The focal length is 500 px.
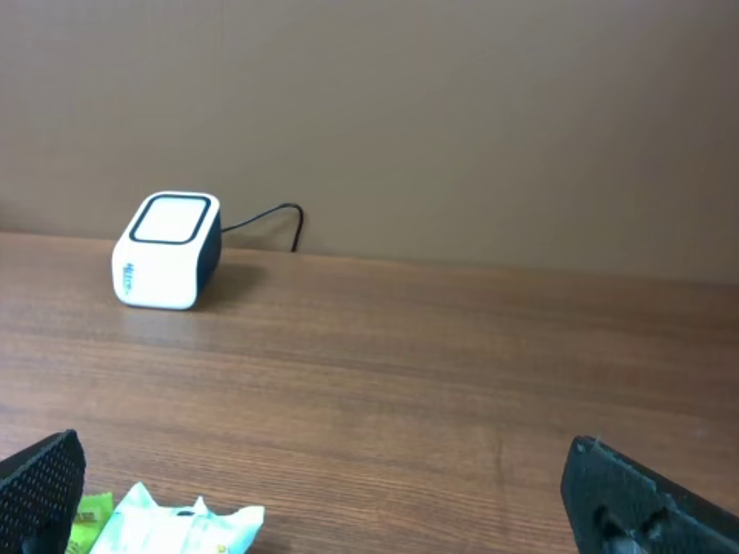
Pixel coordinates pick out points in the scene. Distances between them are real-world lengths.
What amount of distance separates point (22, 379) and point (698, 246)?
2.291 ft

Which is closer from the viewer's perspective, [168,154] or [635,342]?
[635,342]

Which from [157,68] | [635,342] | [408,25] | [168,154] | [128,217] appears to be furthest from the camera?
[128,217]

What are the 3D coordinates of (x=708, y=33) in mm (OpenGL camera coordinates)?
(321, 232, -503)

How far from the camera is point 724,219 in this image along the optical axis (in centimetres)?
58.2

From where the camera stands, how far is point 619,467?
82 millimetres

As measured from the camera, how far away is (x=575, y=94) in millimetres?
534

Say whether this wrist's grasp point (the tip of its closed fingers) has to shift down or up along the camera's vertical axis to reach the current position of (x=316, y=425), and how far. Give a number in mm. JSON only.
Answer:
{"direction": "down", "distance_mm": 72}

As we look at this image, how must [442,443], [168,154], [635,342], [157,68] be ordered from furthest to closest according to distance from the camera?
[168,154], [157,68], [635,342], [442,443]

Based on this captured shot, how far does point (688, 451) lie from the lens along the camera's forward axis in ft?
1.18

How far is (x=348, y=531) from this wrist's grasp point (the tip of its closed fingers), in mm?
218

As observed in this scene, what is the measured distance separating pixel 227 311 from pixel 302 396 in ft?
0.49

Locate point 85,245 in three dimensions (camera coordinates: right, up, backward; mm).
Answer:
(-368, 41, -613)

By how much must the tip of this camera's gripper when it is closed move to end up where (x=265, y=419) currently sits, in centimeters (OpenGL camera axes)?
(-6.7, -6.9, -26.4)

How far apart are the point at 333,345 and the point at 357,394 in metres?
0.07

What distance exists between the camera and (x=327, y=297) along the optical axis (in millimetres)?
524

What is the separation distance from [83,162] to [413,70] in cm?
42.0

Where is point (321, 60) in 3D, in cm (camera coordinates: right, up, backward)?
(-5.3, 23.3, -53.3)

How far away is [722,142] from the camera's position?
1.792 feet

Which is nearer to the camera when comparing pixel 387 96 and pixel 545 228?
pixel 387 96

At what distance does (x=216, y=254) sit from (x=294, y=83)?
8.19 inches

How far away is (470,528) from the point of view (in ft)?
0.96

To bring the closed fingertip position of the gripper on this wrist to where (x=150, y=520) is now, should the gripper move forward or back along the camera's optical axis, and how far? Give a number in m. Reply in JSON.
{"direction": "forward", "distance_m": 0.149}

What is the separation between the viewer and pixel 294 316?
1.604ft

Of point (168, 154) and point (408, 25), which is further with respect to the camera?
point (168, 154)

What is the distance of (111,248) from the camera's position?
24.12 inches

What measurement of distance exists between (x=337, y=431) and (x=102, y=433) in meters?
0.17
